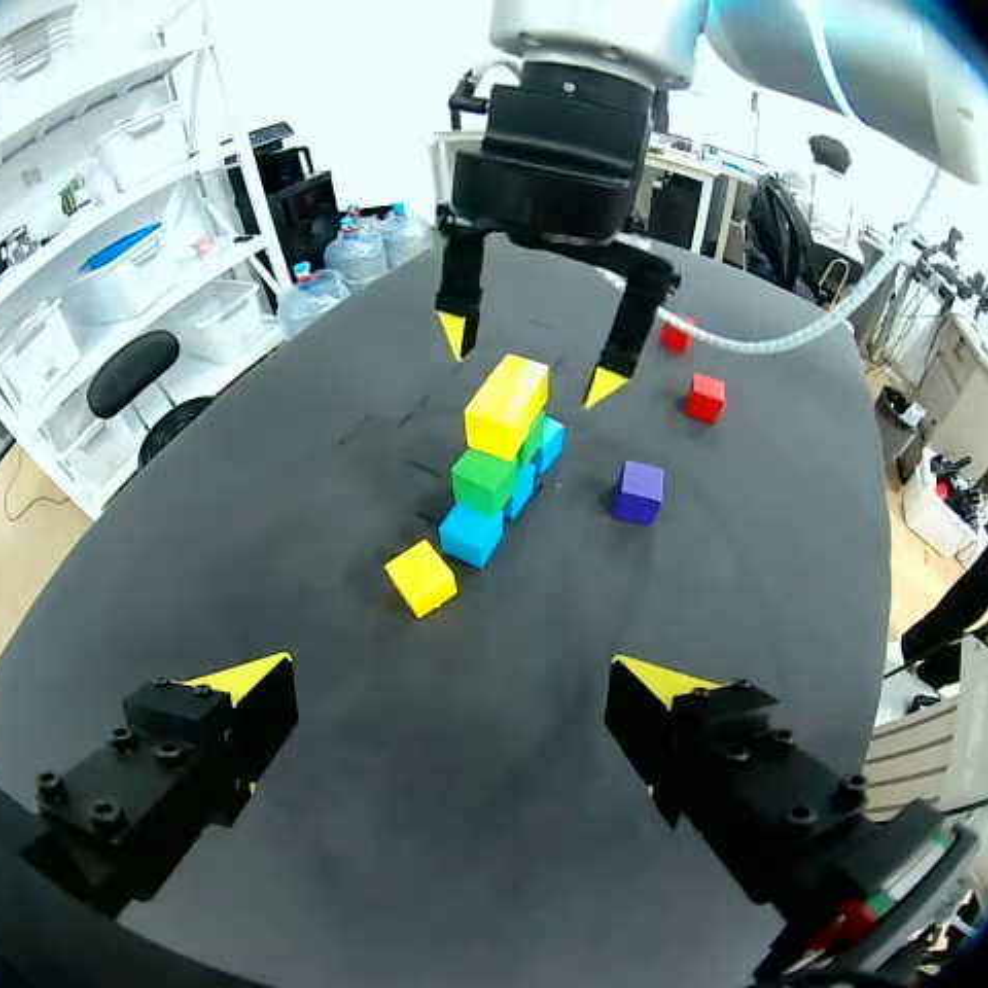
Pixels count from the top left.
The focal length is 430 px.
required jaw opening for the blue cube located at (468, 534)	3.6 cm
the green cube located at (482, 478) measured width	3.5 cm
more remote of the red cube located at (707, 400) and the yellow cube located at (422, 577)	the red cube
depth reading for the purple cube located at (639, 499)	27.2 cm
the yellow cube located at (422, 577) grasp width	3.3 cm
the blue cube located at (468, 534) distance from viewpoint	26.4 cm
